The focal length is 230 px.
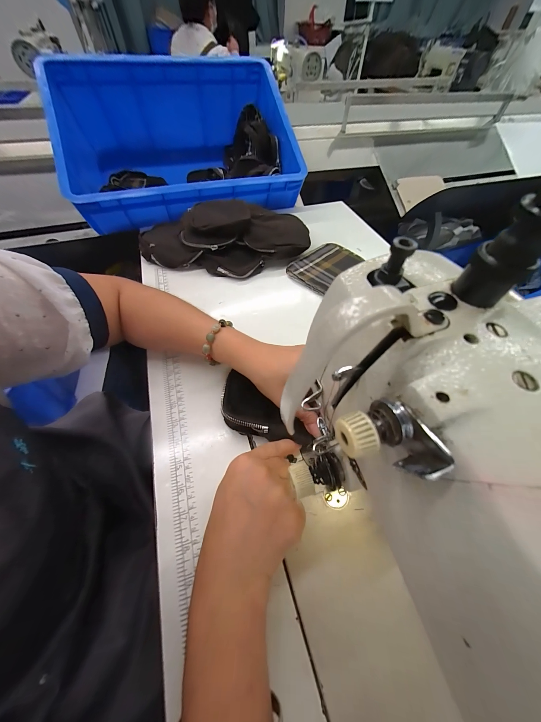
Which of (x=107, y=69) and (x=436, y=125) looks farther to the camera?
(x=436, y=125)

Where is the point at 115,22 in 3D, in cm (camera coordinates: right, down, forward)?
(-101.8, -221.6, 153.8)

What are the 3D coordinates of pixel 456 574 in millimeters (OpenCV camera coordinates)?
(62, 71, 78)

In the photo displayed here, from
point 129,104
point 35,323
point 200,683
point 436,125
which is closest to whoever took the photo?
point 200,683

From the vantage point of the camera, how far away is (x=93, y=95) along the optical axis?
0.554m

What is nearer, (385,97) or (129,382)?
(129,382)

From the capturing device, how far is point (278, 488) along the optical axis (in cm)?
19.0

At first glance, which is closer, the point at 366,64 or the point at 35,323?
the point at 35,323

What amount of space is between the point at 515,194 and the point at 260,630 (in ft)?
4.549

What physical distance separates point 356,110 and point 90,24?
108.8 centimetres

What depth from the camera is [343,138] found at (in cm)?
89.5

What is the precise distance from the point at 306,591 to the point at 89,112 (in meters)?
1.010

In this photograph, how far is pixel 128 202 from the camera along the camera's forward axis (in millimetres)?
492

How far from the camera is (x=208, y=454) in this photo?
27.8cm

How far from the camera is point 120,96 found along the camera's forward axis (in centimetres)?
56.8

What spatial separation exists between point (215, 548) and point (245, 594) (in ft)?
0.115

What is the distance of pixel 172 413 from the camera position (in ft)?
0.993

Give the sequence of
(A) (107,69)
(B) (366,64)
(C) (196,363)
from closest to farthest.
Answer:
(C) (196,363) → (A) (107,69) → (B) (366,64)

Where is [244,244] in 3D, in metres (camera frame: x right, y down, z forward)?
(-0.053, -0.233, 0.470)

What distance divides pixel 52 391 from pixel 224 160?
0.836 metres

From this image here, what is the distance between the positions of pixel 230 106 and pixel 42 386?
886 millimetres

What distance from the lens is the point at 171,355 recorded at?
0.350 metres

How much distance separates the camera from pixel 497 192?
0.876 m
